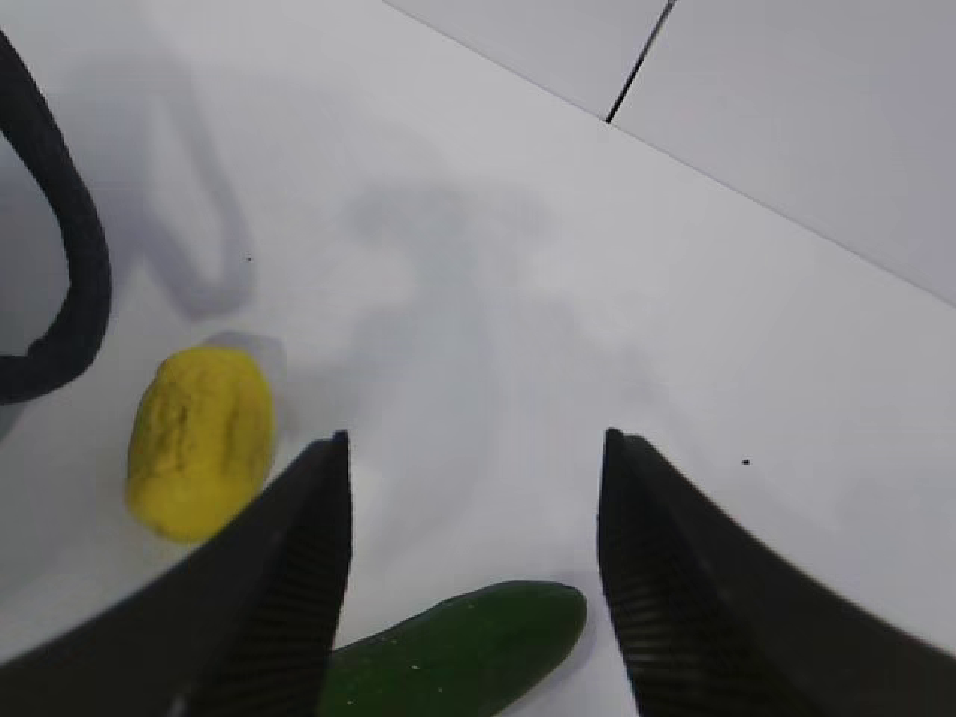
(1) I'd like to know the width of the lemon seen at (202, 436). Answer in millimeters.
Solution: 47 mm
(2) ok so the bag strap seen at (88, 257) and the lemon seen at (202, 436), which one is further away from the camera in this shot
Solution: the lemon
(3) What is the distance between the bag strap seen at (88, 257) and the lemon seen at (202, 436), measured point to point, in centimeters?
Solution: 7.3 cm
